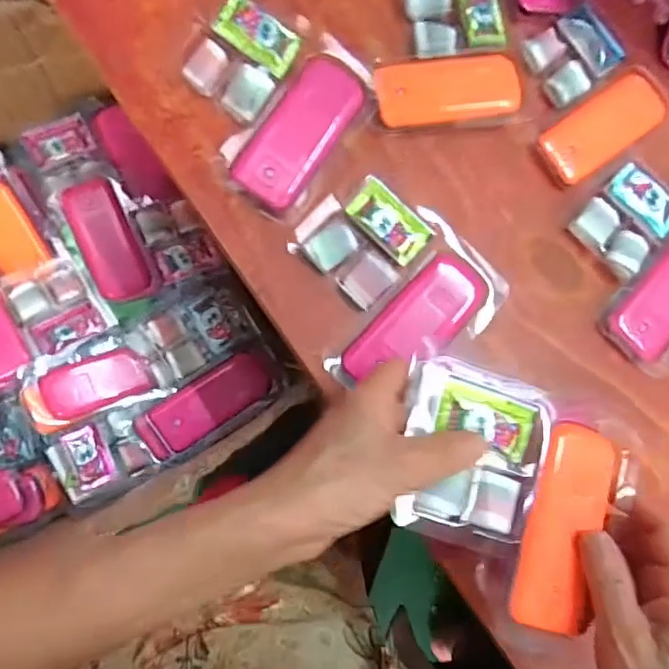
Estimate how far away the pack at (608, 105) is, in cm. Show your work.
Edge pixels: (533, 36), (617, 156)
Actual size ≈ 11.1 cm
Size in pixels = √((617 - 533)² + (156 - 36)²) = 146 px
Focal length ≈ 530 px
Depth = focal length · actual size / size in pixels = 530 · 11.1 / 146 = 40.3 cm
